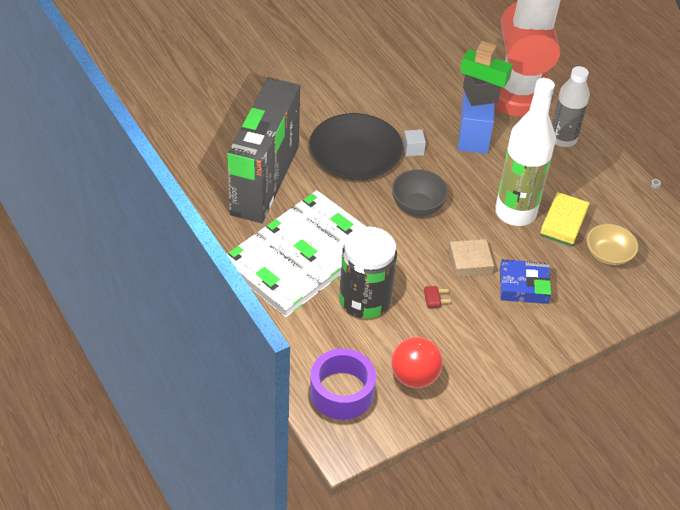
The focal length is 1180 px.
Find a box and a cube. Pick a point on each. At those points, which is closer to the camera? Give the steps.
Box: pixel (263, 150), depth ≈ 199.5 cm
Cube: pixel (414, 143), depth ≈ 219.6 cm
Depths: 199.5 < 219.6
Answer: box
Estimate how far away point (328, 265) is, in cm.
201.2
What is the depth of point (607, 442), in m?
2.619
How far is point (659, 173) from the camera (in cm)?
317.6
